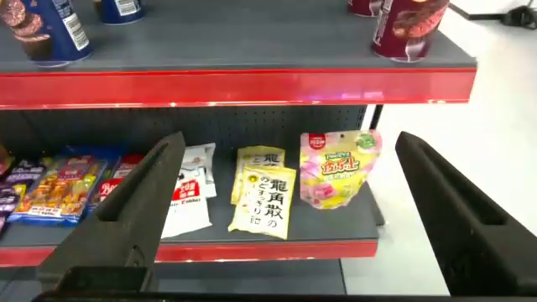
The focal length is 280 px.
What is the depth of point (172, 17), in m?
0.441
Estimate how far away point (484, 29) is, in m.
2.750
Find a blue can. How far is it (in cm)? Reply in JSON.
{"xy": [112, 15], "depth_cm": 40.5}
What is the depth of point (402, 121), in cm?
183.3
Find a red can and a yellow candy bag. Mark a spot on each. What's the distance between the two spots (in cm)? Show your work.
Red can: pixel (409, 17), depth ≈ 28.4 cm
Yellow candy bag: pixel (263, 206), depth ≈ 65.1 cm
Offset across the image ≈ 30.8 cm
Depth offset = 65.1 - 28.4 = 36.7 cm
Distance = √(offset across the image² + depth offset²) = √(30.8² + 36.7²) = 47.9 cm
